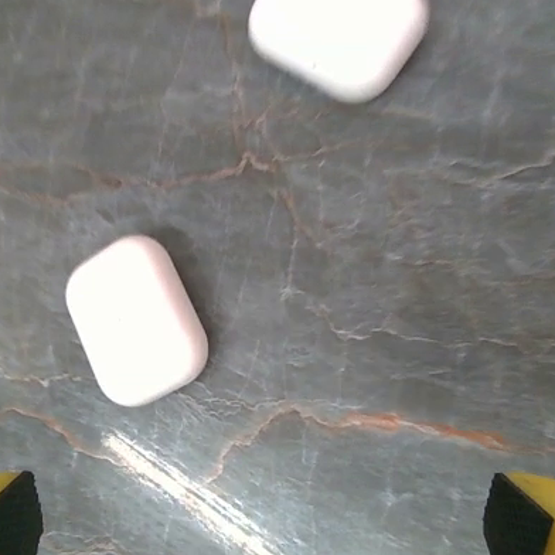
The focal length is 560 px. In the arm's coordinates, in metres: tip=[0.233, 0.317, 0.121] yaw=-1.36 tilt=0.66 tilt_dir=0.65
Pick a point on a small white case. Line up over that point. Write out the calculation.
Small white case: pixel (336, 19)
Spot straight below the gripper: (353, 429)
Offset right in the picture ~ 0.000 m
Offset up in the picture ~ 0.139 m
Picture right, in the arm's axes = (cos(yaw), sin(yaw)) = (cos(-1.36), sin(-1.36)) = (0.209, -0.978)
Picture up, in the arm's axes = (-sin(yaw), cos(yaw)) = (0.978, 0.209)
Move = offset right * picture right + offset up * picture up = 0.000 * (0.209, -0.978) + 0.139 * (0.978, 0.209) = (0.136, 0.029) m
New position = tip + move = (0.233, 0.317) + (0.136, 0.029) = (0.369, 0.346) m
Distance to move = sqrt(0.136**2 + 0.029**2) = 0.139 m
Lined up before the move (within 0.02 m)? 0.139 >= 0.02, so no
